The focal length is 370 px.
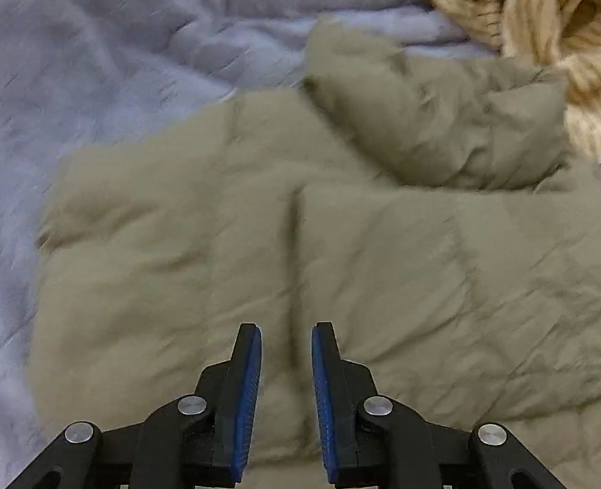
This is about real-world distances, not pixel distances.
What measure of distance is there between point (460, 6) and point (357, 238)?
0.443 meters

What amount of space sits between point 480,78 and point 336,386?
310mm

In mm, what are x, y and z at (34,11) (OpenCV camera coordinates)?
(-221, -196, 205)

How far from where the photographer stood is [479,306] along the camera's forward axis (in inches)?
7.55

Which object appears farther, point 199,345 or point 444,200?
point 444,200

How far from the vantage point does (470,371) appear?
0.178 metres

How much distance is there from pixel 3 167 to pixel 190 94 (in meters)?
0.167

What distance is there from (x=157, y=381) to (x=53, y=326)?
62 mm

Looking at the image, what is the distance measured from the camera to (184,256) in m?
0.176

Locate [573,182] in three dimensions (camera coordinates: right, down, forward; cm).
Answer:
(23.9, -5.3, 25.7)

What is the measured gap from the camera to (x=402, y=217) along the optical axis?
0.701 feet

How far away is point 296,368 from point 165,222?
0.097m

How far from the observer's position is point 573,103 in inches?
12.89

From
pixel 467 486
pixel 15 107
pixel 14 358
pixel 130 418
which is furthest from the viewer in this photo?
pixel 15 107

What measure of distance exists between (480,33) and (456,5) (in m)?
0.052

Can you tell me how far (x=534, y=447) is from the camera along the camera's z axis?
177 mm

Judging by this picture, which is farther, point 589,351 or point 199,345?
point 589,351

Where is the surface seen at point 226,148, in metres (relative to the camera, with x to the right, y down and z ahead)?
(-0.044, -0.058, 0.216)

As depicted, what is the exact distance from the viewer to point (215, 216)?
0.619 ft

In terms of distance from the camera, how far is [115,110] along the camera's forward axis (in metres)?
0.266

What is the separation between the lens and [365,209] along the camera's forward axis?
0.212m

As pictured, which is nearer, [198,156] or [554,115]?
[198,156]

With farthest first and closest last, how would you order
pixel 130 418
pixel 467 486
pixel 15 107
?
1. pixel 15 107
2. pixel 130 418
3. pixel 467 486
